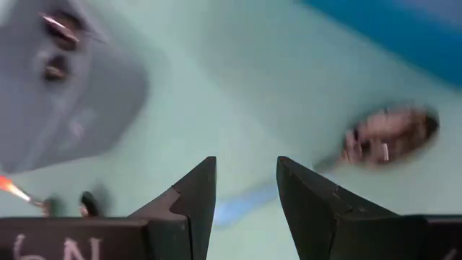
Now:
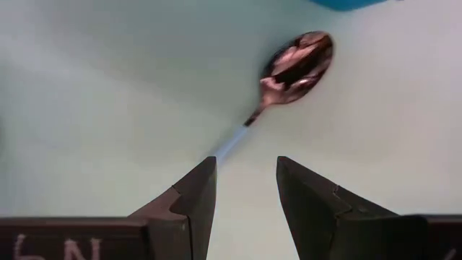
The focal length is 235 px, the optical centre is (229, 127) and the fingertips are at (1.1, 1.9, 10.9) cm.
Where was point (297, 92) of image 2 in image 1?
[375, 159]
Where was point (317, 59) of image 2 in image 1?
[408, 135]
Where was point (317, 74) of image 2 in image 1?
[402, 147]
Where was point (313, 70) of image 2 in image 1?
[399, 143]
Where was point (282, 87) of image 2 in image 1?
[361, 150]
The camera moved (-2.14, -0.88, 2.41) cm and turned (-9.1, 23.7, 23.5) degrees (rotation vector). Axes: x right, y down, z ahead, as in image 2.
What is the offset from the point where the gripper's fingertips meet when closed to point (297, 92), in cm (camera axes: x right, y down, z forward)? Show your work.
Same point in image 1: (375, 159)
Lens distortion: small
Without the rotation = (375, 159) rotated by (9.1, -23.7, -23.5) degrees = (259, 86)
Shift in x = 259 - 297 = -38 px
Pixels from centre = 259 - 229 = 30 px
Depth = (focal length · move right - pixels from centre · move ahead) / shift = (235 · (-2.14) - 30 · 2.41) / (-38) = (-502.9 - 72.3) / (-38) = -575.2 / (-38) = 15.1 cm
Right of the camera = (x - centre x) · depth / focal length = (297 - 229) · 15.1 / 235 = 4.4 cm
Down from the camera = (y - centre y) · depth / focal length = (92 - 127) · 15.1 / 235 = -2.2 cm
From the fingertips = (right, down, depth) - fingertips = (4.4, -2.2, 15.1) - (1.1, 1.9, 10.9) = (3.3, -4.1, 4.2) cm
Between the fingers? no
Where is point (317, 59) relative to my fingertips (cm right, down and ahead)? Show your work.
Same point in image 1: (408, 135)
Lens distortion: small
Without the rotation = (408, 135) rotated by (9.1, -23.7, -23.5) degrees = (274, 57)
Shift in x = 274 - 317 = -43 px
Pixels from centre = 274 - 229 = 45 px
Depth = (focal length · move right - pixels from centre · move ahead) / shift = (235 · (-2.14) - 45 · 2.41) / (-43) = (-502.9 - 108.45) / (-43) = -611.35 / (-43) = 14.2 cm
Right of the camera = (x - centre x) · depth / focal length = (317 - 229) · 14.2 / 235 = 5.3 cm
Down from the camera = (y - centre y) · depth / focal length = (59 - 127) · 14.2 / 235 = -4.1 cm
From the fingertips = (right, down, depth) - fingertips = (5.3, -4.1, 14.2) - (1.1, 1.9, 10.9) = (4.2, -6.0, 3.3) cm
Between the fingers? no
